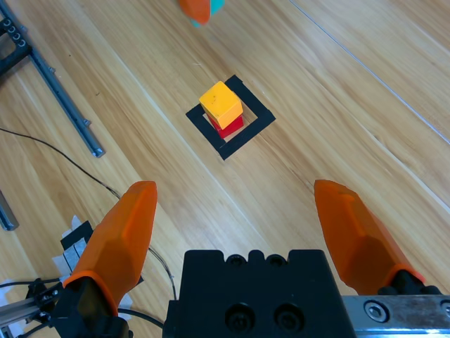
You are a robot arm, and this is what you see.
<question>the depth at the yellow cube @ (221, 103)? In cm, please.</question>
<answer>Approximately 35.4 cm</answer>
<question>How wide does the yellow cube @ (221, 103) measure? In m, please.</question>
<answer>Approximately 0.051 m</answer>
